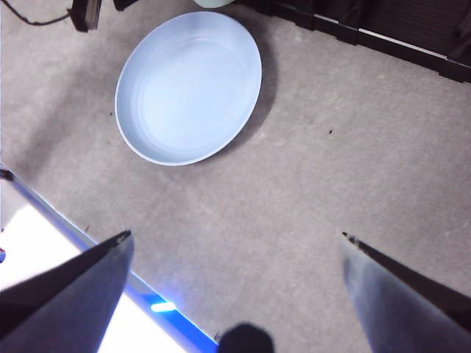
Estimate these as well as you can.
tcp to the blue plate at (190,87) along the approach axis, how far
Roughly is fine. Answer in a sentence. The blue plate at (190,87) lies ahead of the gripper tips, along the gripper axis, by 32 cm.
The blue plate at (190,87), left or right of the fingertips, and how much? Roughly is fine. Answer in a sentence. Measured sideways from the fingers, the position of the blue plate at (190,87) is 7 cm left.
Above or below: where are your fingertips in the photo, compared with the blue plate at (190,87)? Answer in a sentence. In the photo, the fingertips are below the blue plate at (190,87).
